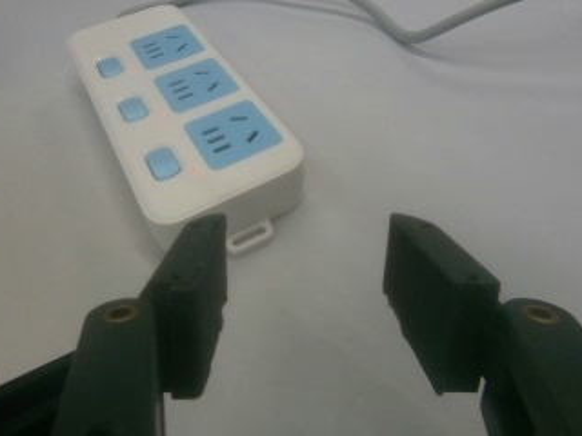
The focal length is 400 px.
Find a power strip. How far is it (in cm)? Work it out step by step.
Location: (206, 149)
Edges: (121, 160), (258, 98)
Apparent size = sqrt((258 - 121)**2 + (160 - 98)**2) = 150 px
Physical size ~ 6.9 cm
Distance = focal length * physical size / apparent size = 400 * 6.9 / 150 = 18.4 cm
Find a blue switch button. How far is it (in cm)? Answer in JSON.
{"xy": [164, 166], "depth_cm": 16.5}
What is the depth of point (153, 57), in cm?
21.3
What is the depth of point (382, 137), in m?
0.210
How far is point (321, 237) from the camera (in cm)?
17.6
